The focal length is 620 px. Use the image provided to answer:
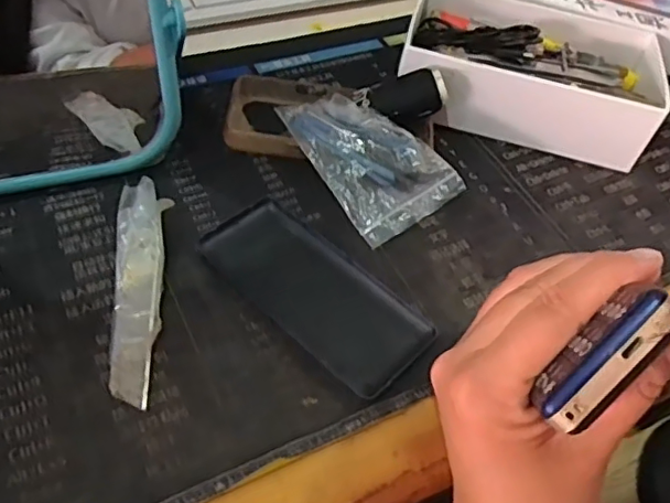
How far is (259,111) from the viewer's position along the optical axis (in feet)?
1.379

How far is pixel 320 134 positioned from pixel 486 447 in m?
0.212

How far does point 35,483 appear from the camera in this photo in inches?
10.21

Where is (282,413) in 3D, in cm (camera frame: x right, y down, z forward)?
(-2.4, 7.5, 29.2)

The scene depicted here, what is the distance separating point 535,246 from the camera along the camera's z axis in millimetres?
372

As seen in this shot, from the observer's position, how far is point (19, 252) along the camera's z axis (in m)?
0.330

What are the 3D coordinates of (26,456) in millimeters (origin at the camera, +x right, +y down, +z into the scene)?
(-131, 87, 266)

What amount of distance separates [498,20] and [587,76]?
0.084 meters

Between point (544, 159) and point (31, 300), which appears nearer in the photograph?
point (31, 300)

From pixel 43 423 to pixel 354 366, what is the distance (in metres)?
0.141

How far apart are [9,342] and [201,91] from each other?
8.38 inches

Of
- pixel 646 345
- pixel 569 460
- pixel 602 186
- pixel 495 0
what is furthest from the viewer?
pixel 495 0

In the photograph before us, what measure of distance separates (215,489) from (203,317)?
8.6 cm

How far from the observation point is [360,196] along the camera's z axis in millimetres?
365

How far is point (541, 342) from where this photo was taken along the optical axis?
0.226 meters

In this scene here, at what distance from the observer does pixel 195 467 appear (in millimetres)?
273

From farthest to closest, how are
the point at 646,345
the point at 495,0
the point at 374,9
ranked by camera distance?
the point at 374,9 > the point at 495,0 > the point at 646,345

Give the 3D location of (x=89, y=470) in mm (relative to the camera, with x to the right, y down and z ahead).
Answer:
(-104, 92, 264)

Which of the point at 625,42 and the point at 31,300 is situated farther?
the point at 625,42

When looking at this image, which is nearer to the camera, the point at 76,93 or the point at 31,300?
the point at 31,300

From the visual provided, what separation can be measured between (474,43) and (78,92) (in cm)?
29.3

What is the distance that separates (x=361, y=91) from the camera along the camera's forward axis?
39.8 cm

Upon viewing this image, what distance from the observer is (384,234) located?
1.181 ft
